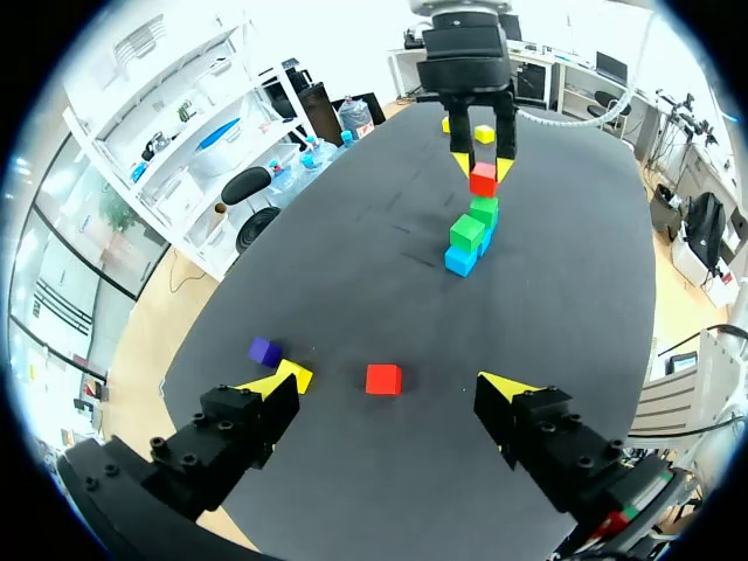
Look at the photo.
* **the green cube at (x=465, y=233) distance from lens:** 25.7 cm
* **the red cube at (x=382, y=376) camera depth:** 23.3 cm
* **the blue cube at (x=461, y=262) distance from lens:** 27.7 cm
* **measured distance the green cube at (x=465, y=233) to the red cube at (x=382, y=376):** 17.6 cm
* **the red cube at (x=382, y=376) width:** 3.4 cm
